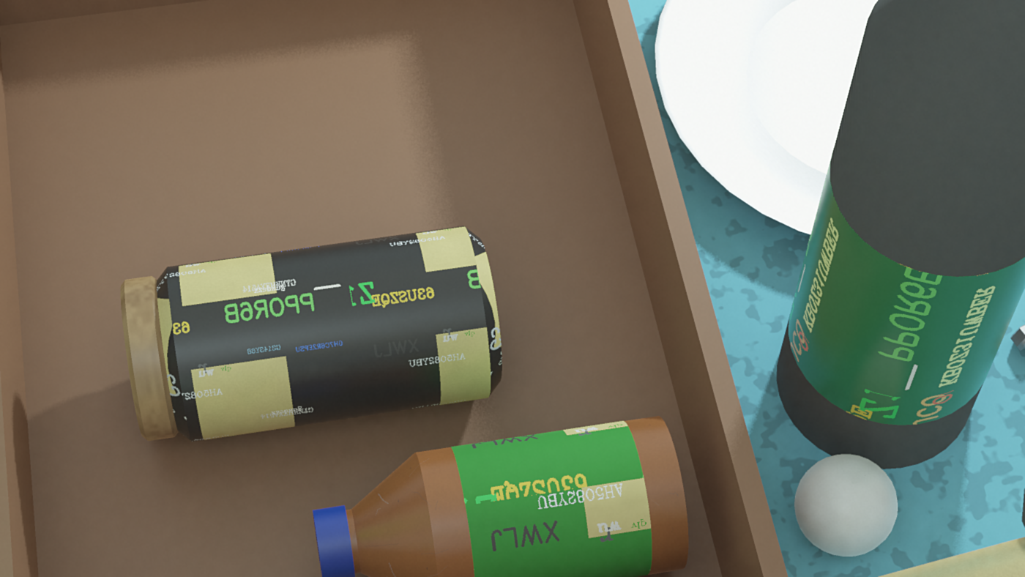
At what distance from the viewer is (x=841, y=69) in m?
1.032

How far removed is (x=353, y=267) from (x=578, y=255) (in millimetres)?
136

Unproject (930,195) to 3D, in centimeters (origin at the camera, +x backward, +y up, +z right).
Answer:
(-75.0, 3.3, 14.9)

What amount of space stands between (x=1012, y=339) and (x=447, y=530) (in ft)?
0.942

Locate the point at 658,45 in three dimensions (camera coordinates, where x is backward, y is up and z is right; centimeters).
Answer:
(-101.9, 11.8, 7.1)

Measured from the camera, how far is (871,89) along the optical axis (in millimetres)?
741

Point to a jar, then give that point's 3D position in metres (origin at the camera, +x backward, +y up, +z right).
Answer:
[312,334], at (-0.863, -0.019, -0.082)

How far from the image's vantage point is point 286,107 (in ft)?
3.319

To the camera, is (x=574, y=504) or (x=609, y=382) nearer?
(x=574, y=504)

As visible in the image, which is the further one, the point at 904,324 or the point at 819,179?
the point at 819,179

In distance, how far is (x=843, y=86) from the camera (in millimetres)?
1026

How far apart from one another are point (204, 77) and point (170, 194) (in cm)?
7.0

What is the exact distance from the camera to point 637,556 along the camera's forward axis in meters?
0.844

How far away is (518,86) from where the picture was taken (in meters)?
1.022

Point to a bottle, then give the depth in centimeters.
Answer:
(520, 510), 83.1 centimeters

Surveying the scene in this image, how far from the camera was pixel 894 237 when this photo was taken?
0.780 meters

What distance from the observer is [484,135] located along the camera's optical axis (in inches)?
39.59

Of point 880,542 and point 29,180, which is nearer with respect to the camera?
point 880,542

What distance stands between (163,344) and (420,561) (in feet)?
0.457
